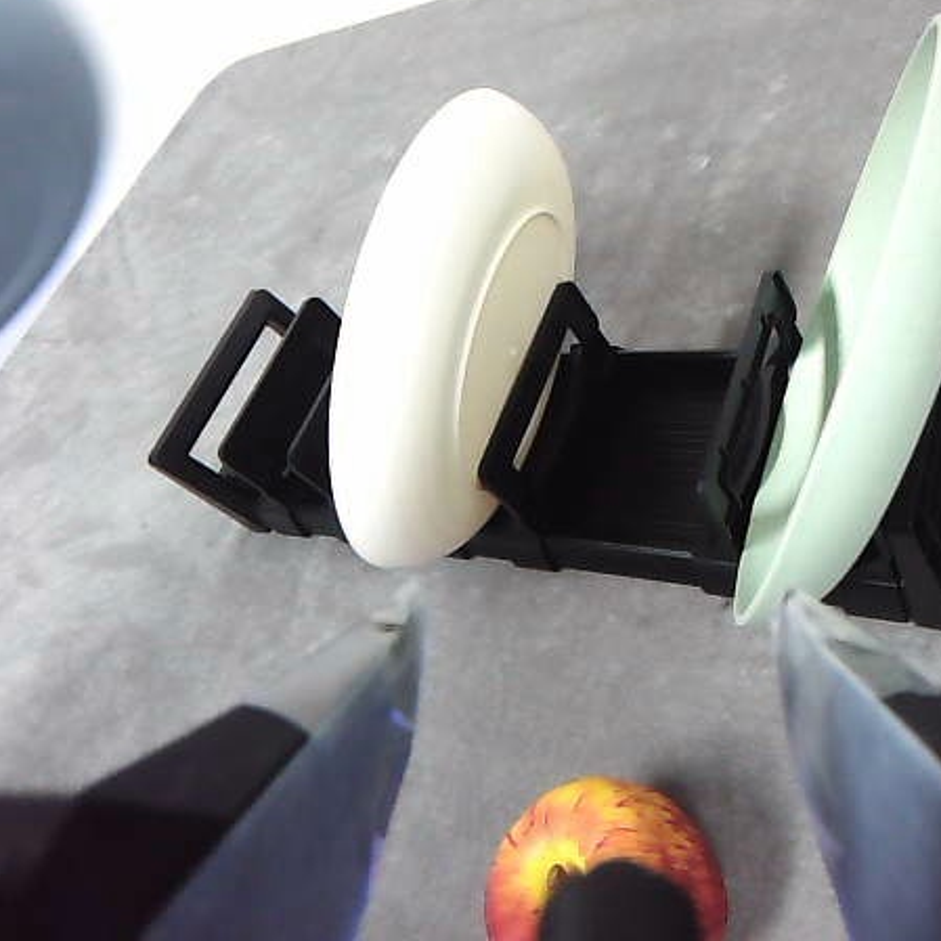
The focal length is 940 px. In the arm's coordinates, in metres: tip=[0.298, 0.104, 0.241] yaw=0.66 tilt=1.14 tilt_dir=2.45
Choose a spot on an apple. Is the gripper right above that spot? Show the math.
Apple: at (589, 824)
Spot straight below the gripper: below the image
Gap right in the image ≈ -0.077 m
Gap up in the image ≈ 0.033 m
Image right, in the arm's axes = (cos(yaw), sin(yaw)) = (cos(0.66), sin(0.66)) = (0.790, 0.613)
Image up, in the arm's axes = (-sin(yaw), cos(yaw)) = (-0.613, 0.790)
Move = gap right × image right + gap up × image up = -0.077 × (0.790, 0.613) + 0.033 × (-0.613, 0.790) = (-0.081, -0.021) m
Target = tip + move = (0.298, 0.104) + (-0.081, -0.021) = (0.217, 0.083) m
Length of the move = √((-0.081)² + (-0.021)²) = 0.084 m
Lined up (within 0.02 m)? 0.084 ≥ 0.02, so no
